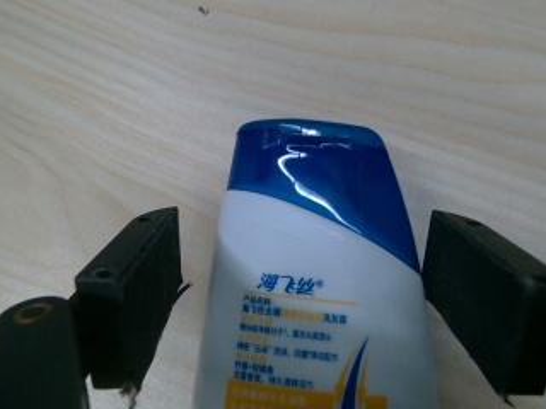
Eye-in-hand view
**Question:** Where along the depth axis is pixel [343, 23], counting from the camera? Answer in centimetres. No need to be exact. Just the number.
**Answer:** 14

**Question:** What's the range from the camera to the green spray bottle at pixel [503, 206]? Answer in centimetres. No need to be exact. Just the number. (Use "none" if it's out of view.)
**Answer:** none

